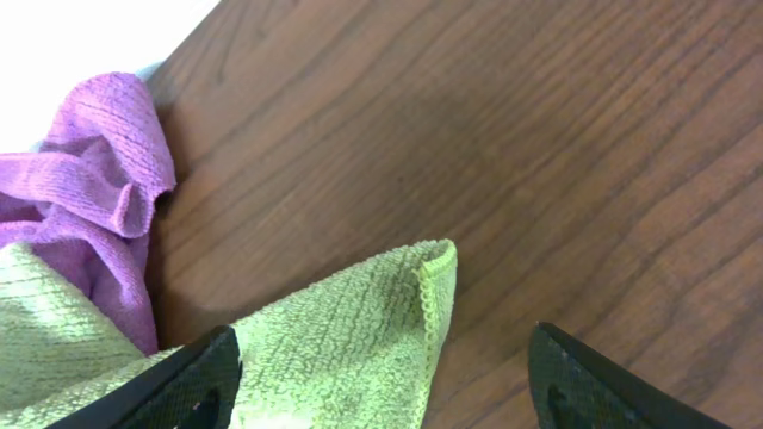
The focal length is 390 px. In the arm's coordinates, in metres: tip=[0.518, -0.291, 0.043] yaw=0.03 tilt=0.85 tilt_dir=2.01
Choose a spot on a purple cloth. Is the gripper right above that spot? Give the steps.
Purple cloth: at (80, 190)
Spot straight below the gripper: (424, 352)
Gap right in the image ~ -0.165 m
Gap up in the image ~ 0.072 m
Image right, in the arm's axes = (cos(yaw), sin(yaw)) = (cos(0.03), sin(0.03)) = (1.000, 0.030)
Image up, in the arm's axes = (-sin(yaw), cos(yaw)) = (-0.030, 1.000)
Move = gap right * image right + gap up * image up = -0.165 * (1.000, 0.030) + 0.072 * (-0.030, 1.000) = (-0.167, 0.067) m
New position = tip + move = (0.518, -0.291) + (-0.167, 0.067) = (0.351, -0.224) m
Length of the move = sqrt((-0.167)**2 + 0.067**2) = 0.180 m
Lined up (within 0.02 m)? 0.180 >= 0.02, so no
